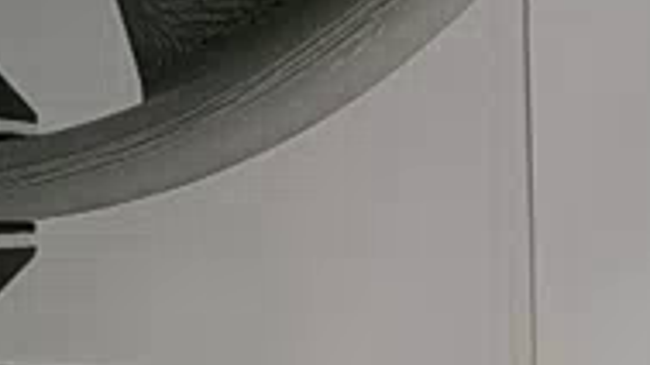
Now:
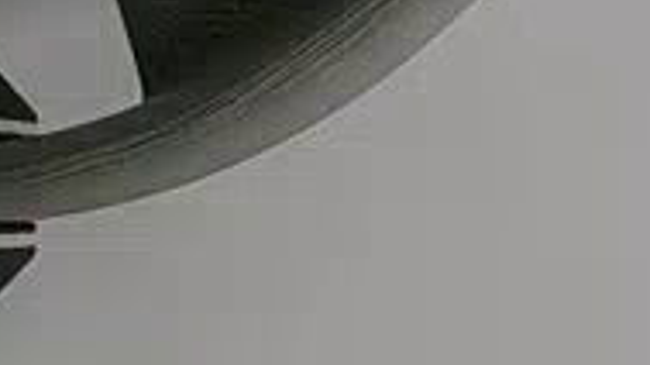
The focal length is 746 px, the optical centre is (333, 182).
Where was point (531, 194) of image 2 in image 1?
out of view
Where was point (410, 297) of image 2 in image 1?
out of view
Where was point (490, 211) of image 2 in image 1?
out of view
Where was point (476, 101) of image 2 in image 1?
out of view
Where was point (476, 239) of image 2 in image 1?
out of view
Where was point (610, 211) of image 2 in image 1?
out of view
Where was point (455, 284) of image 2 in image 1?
out of view
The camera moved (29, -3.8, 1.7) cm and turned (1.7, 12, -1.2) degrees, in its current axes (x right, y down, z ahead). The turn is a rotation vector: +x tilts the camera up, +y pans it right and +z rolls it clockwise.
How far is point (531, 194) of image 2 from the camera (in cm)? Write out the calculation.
Same point in image 1: out of view, so can't triangulate
Estimated depth ≈ 38.2 cm
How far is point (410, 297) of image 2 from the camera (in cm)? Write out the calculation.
Same point in image 1: out of view, so can't triangulate
Estimated depth ≈ 38.1 cm
